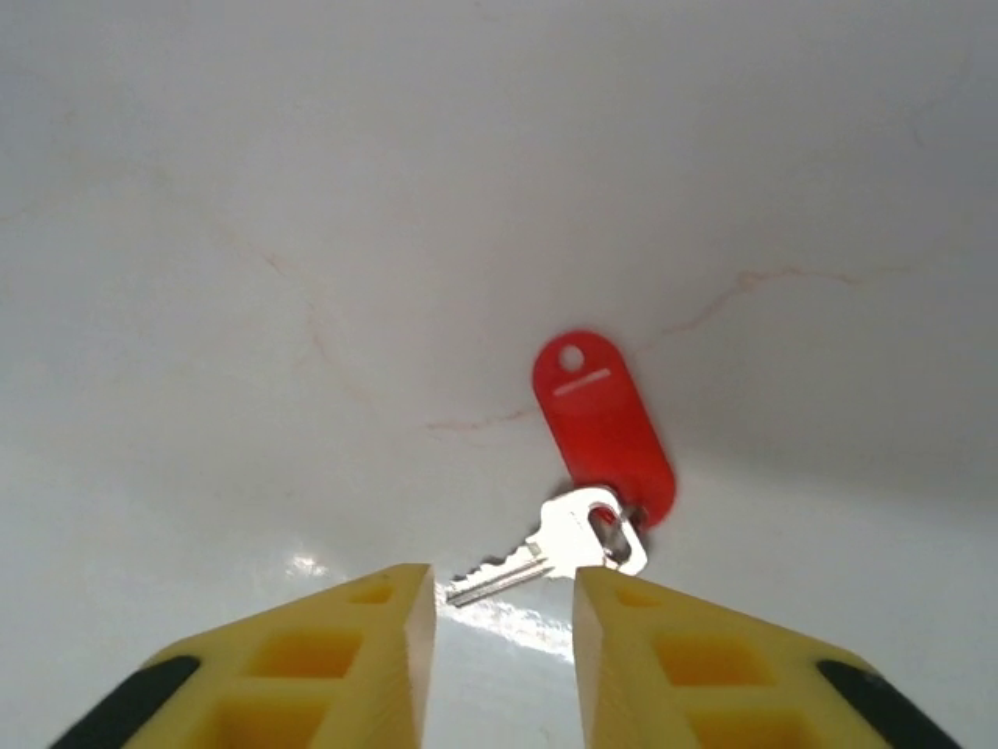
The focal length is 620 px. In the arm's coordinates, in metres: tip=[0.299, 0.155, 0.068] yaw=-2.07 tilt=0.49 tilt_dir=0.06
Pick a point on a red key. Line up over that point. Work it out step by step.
Red key: pixel (607, 429)
Going straight down, the gripper lands at: (563, 505)
Gap right in the picture ≈ 0.011 m
Gap up in the picture ≈ 0.018 m
Picture right, in the arm's axes = (cos(yaw), sin(yaw)) = (cos(-2.07), sin(-2.07)) = (-0.479, -0.878)
Picture up, in the arm's axes = (-sin(yaw), cos(yaw)) = (0.878, -0.479)
Move = gap right · picture right + gap up · picture up = 0.011 · (-0.479, -0.878) + 0.018 · (0.878, -0.479) = (0.011, -0.018) m
Target = tip + move = (0.299, 0.155) + (0.011, -0.018) = (0.310, 0.137) m
Length of the move = √(0.011² + (-0.018)²) = 0.021 m
Lined up to begin with (within 0.02 m)? 0.021 ≥ 0.02, so no
